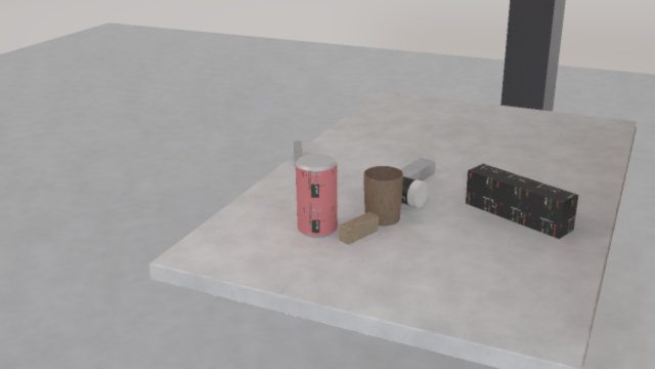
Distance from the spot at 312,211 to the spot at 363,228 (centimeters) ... 8.7
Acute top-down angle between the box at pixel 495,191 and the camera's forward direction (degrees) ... 43
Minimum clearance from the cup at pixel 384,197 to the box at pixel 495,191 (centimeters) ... 12.6
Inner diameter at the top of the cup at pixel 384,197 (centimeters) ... 6.1
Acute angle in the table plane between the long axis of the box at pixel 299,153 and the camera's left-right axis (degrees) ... 87
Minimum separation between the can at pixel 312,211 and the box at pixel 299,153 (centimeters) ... 24.4
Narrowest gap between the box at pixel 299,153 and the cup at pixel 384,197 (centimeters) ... 24.7
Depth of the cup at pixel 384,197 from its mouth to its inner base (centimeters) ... 7.6
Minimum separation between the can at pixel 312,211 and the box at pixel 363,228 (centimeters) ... 2.1
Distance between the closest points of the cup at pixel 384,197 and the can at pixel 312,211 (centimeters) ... 5.1
